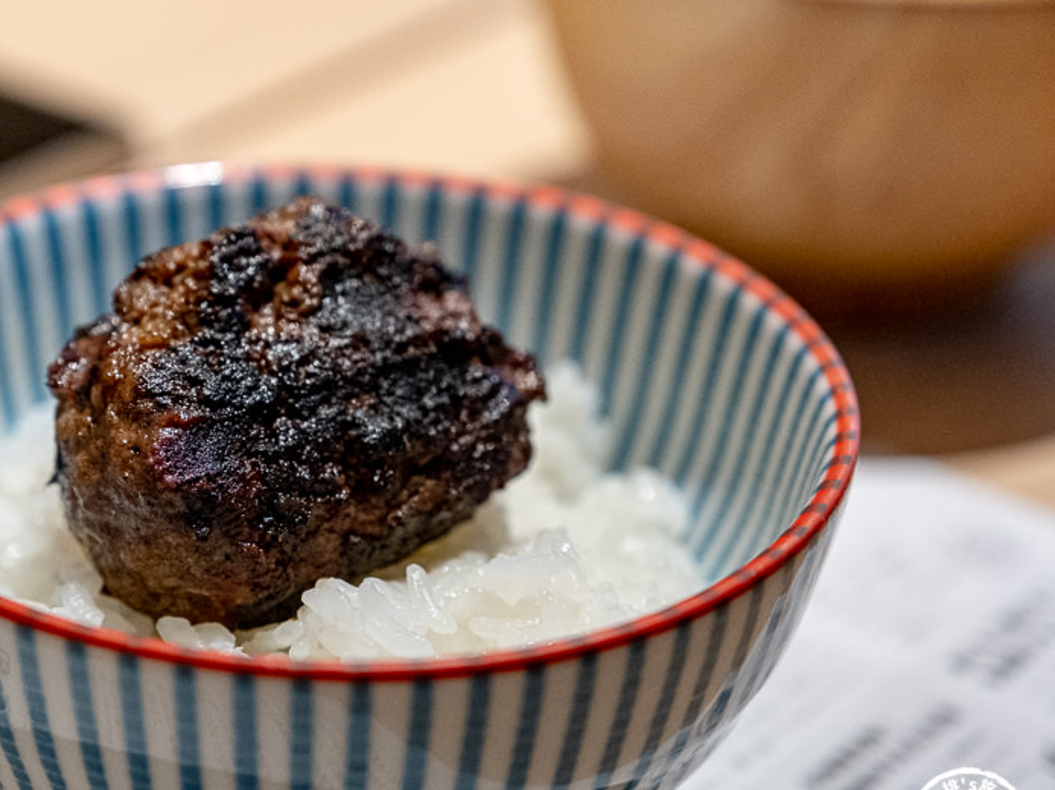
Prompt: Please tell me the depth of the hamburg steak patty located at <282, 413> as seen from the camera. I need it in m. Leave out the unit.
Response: 0.257

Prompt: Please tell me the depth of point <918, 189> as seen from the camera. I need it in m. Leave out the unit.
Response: 0.360

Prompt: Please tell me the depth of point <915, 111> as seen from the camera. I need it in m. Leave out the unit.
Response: 0.350

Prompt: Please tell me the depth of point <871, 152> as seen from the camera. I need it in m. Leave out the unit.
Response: 0.359

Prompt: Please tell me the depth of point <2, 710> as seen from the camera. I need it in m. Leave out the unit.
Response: 0.233

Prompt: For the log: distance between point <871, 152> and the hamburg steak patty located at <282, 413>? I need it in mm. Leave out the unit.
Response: 143

